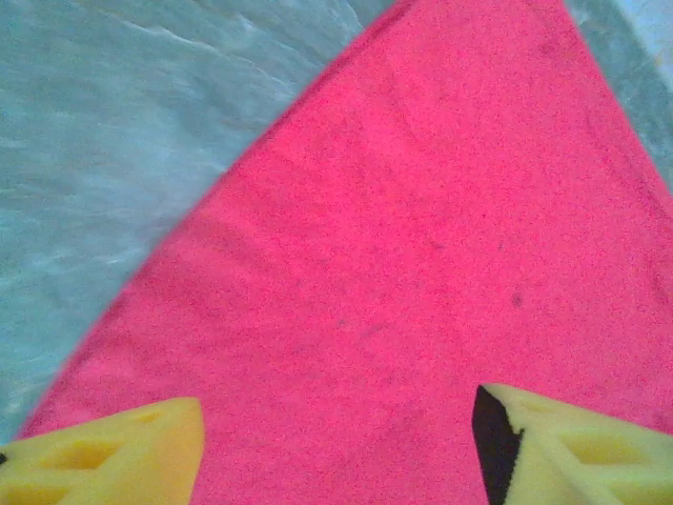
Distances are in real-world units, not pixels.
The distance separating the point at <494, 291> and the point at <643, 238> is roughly 15.7 cm.
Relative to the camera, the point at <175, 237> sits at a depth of 21.5 cm.
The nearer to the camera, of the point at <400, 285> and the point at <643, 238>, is the point at <400, 285>.
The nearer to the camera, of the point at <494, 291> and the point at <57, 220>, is the point at <57, 220>.
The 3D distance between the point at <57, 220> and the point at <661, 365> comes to 45.9 cm.
